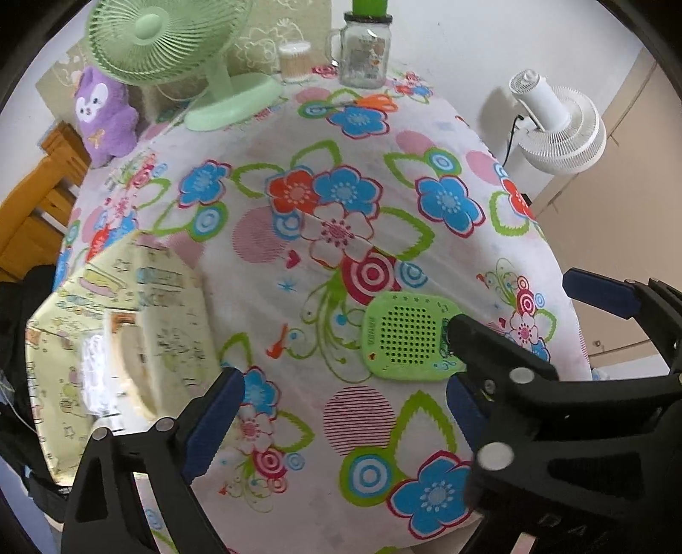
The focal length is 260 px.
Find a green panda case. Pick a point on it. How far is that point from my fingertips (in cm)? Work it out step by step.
Where the fingertips would meet: pixel (343, 365), depth ~ 13.1 cm
Green panda case: pixel (403, 326), depth ~ 20.7 cm
Ahead = object depth - fingertip depth = 20.7 - 13.1 = 7.6 cm
Right of the fingertips ~ 4.9 cm
Down from the fingertips ~ -1.2 cm
Distance = sqrt(ahead**2 + right**2 + down**2) = sqrt(7.6**2 + 4.9**2 + (-1.2)**2) = 9.1 cm
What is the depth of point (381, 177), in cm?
26.4
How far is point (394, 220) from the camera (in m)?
0.25
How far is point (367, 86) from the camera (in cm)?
32.4
